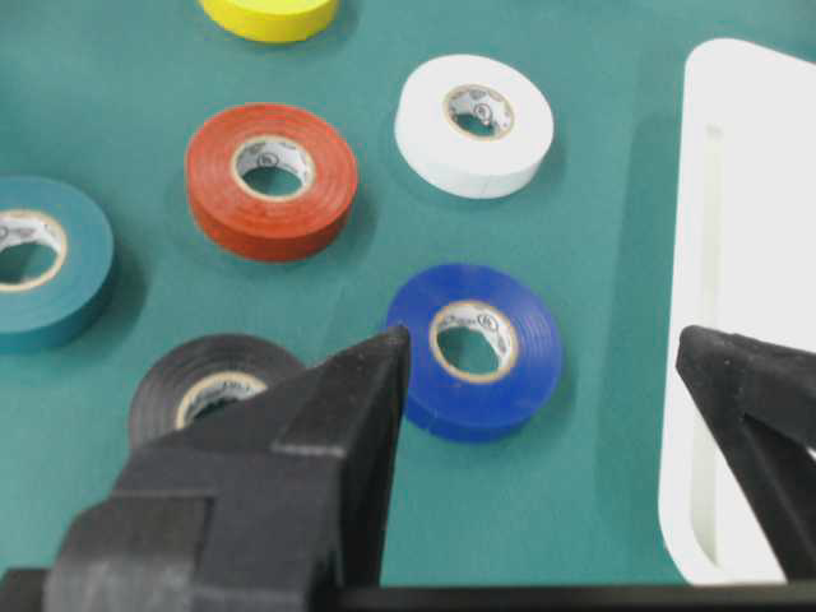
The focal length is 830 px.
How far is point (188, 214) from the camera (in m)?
0.366
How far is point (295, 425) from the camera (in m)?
0.099
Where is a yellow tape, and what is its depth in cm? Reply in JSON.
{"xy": [256, 19], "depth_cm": 41.5}
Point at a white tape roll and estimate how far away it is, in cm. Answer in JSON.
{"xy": [491, 162], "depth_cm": 38.8}
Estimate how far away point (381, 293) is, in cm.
36.5
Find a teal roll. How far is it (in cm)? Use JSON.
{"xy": [46, 309], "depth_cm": 31.2}
